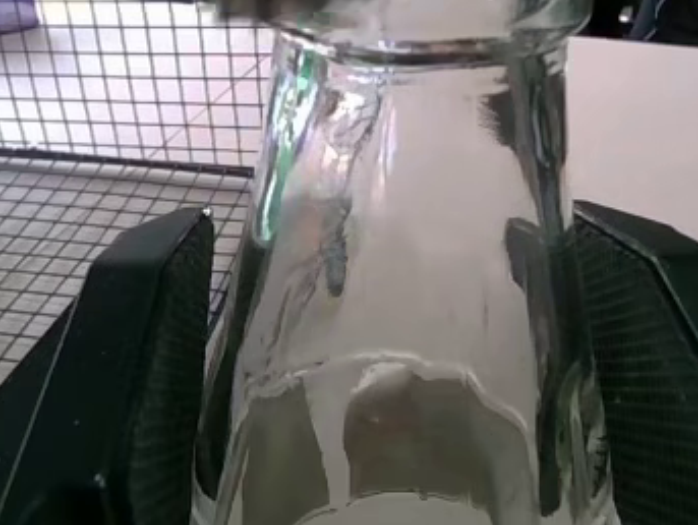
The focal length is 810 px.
Query: depth from camera for pixel 408,139
I need it in centimeters. Digits only.
Result: 7.7
Query: Less than 20 centimetres between the lens and pixel 239,424?
Result: Yes
Query: Find the depth of pixel 650,371. I need it in centimeters. Digits only.
Result: 7.7
Query: Camera-to-pixel 576,275 range? I need it in centimeters. Digits only.
Result: 8.4
Query: Is it the case that pixel 127,161 is closer to the camera than pixel 196,503?
Result: No
Query: I want to know how far pixel 239,424 is from pixel 576,275. I need it in centimeters. Digits only.
Result: 3.8
